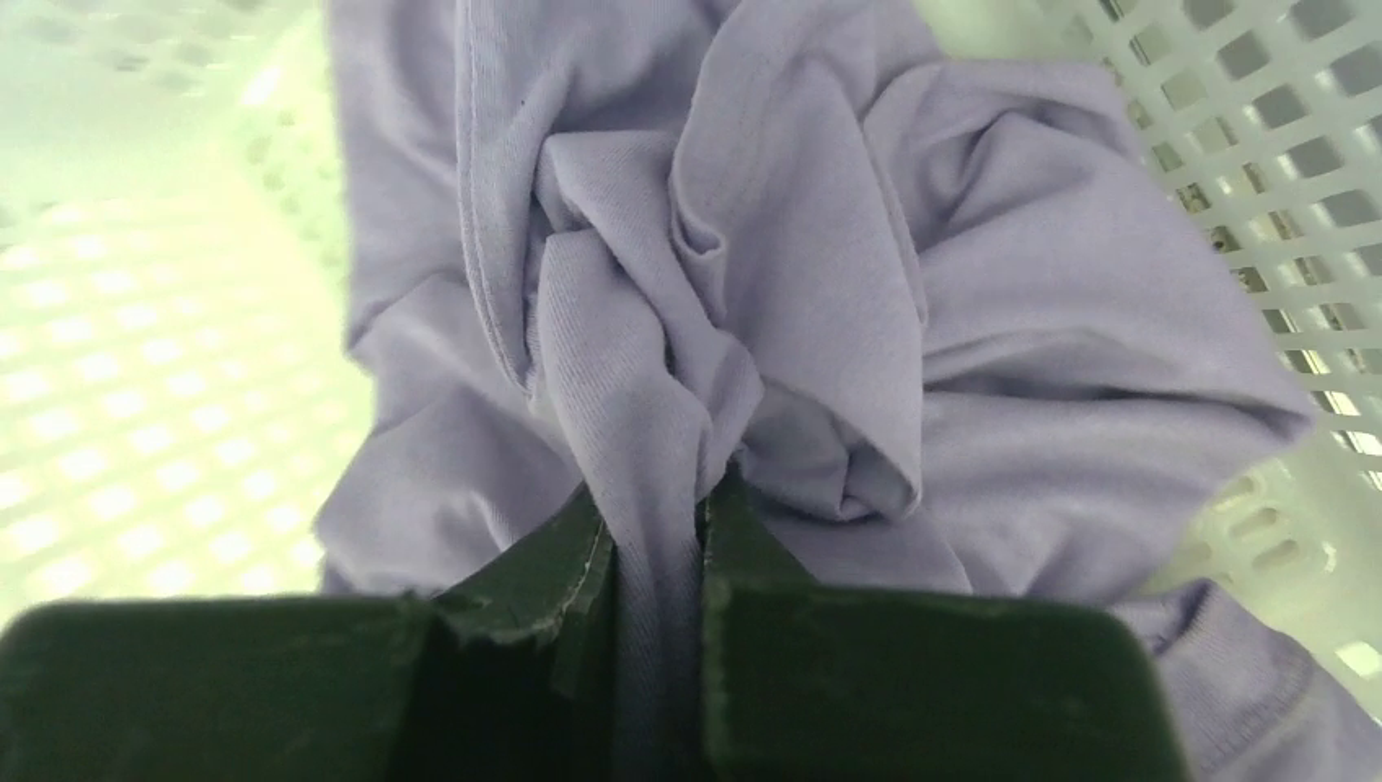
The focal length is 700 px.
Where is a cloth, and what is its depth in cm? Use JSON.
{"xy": [770, 243], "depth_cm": 13.7}
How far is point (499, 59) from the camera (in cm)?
13.7
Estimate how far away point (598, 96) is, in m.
0.143
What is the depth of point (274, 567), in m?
0.237
